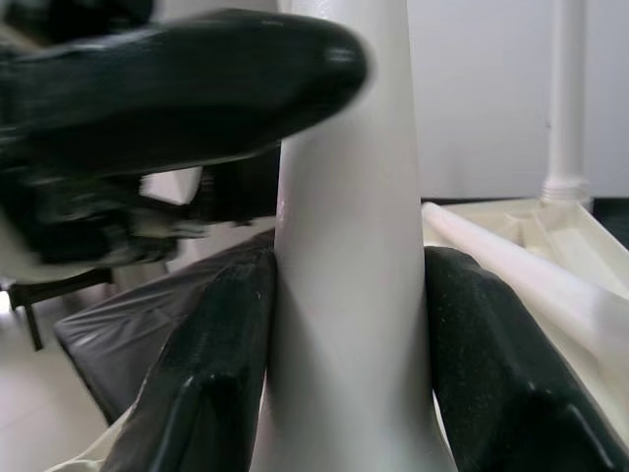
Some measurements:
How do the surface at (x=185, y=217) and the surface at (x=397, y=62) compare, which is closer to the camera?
surface at (x=397, y=62)
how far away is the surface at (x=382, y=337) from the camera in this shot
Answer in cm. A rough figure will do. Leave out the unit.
8
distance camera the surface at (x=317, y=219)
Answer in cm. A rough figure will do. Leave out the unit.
8
